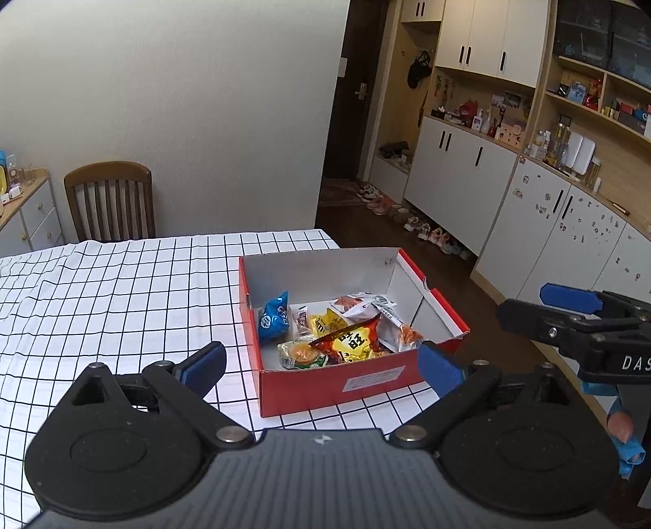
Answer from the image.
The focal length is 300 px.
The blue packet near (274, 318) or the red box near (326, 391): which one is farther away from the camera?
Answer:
The blue packet.
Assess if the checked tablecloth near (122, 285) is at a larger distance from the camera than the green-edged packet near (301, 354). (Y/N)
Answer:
Y.
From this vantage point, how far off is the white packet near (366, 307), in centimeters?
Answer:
43.0 centimeters.
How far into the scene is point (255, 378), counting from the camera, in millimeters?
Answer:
352 millimeters.
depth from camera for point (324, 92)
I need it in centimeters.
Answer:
118.8 centimeters.
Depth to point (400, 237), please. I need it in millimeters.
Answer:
2467 millimeters.
